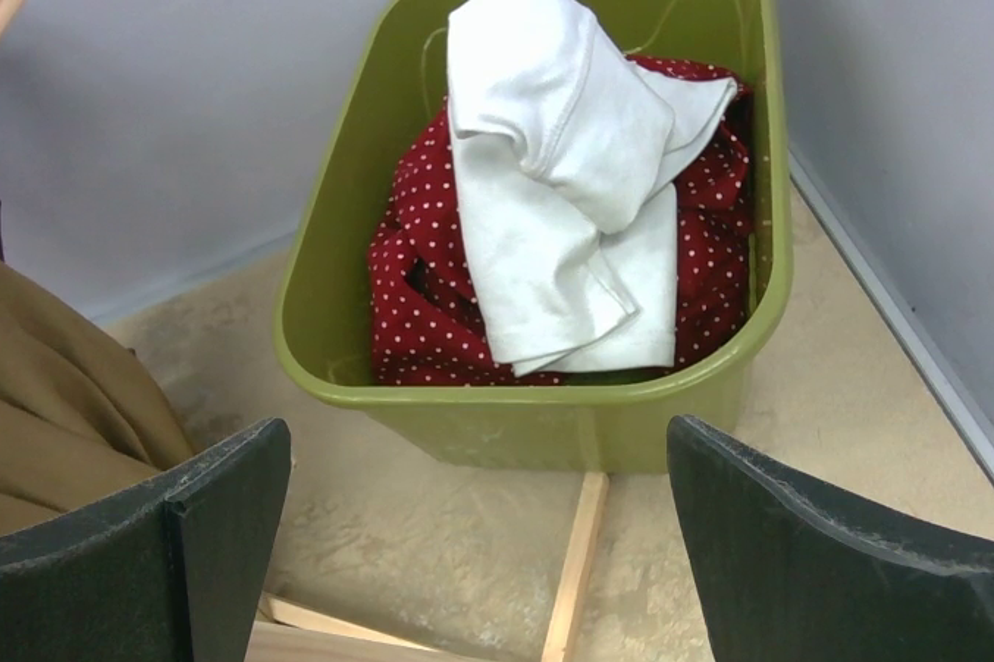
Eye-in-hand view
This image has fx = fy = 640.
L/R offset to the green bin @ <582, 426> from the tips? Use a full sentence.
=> Laterally, the green bin @ <582, 426> lies away from the gripper tips by 5.1 cm right.
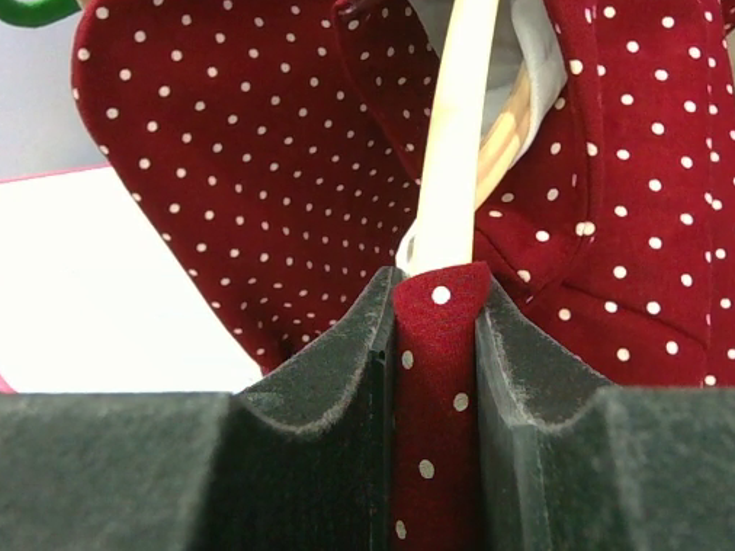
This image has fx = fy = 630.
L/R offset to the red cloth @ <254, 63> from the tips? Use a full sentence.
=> Laterally, the red cloth @ <254, 63> lies away from the gripper tips by 6.0 cm left.
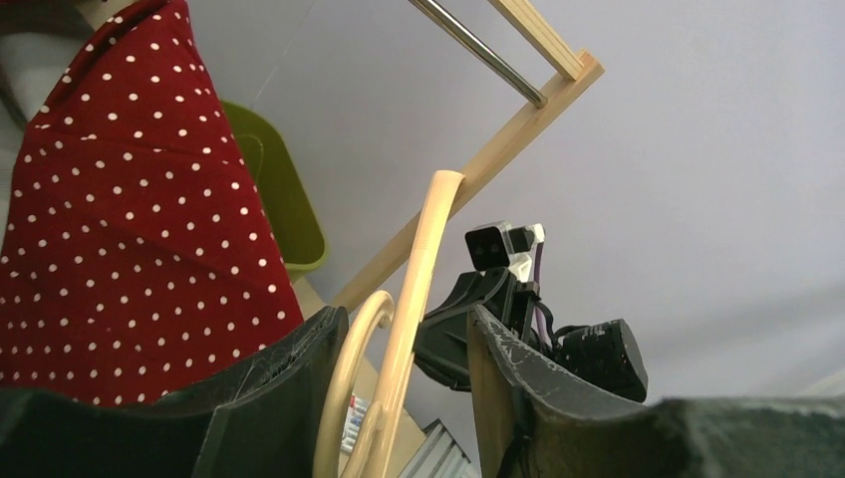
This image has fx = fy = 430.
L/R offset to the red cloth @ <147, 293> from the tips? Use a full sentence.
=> Laterally, the red cloth @ <147, 293> lies away from the gripper tips by 12.0 cm left.
